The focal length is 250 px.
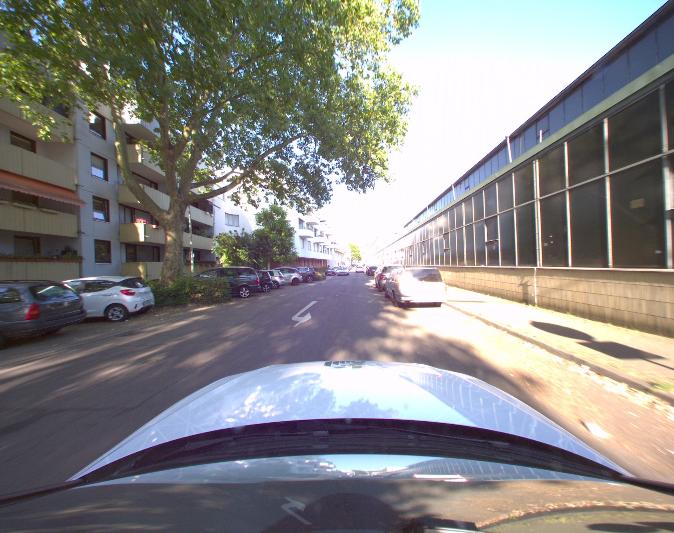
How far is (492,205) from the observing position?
9.61 metres

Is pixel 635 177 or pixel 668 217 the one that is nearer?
pixel 668 217

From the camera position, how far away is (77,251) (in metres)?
15.1

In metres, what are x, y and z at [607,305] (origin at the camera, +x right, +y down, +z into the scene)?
(5.50, 0.83, 5.21)

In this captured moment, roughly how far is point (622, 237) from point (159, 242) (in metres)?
24.6

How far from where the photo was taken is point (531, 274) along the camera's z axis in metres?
7.47

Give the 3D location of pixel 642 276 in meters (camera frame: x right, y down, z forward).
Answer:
(5.43, 0.20, 4.55)

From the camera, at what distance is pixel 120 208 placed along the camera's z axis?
60.0ft

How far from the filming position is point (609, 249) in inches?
206

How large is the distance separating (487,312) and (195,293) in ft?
38.0

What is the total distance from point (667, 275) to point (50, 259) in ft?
75.1

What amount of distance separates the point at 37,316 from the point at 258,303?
6370 millimetres

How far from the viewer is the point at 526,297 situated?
304 inches

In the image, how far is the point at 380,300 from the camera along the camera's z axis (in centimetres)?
1055

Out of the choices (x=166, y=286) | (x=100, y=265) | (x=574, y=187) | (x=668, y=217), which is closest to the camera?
(x=668, y=217)

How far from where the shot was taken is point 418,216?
4431 centimetres

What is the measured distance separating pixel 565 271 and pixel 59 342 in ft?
40.6

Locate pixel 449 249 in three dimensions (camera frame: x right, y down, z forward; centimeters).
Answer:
(615, -86, 1441)

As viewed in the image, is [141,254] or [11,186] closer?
[11,186]

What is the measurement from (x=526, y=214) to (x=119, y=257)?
77.9ft

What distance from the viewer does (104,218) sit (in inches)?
669

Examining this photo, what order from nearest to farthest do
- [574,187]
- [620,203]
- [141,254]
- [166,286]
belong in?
[620,203], [574,187], [166,286], [141,254]

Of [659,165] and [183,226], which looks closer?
[659,165]
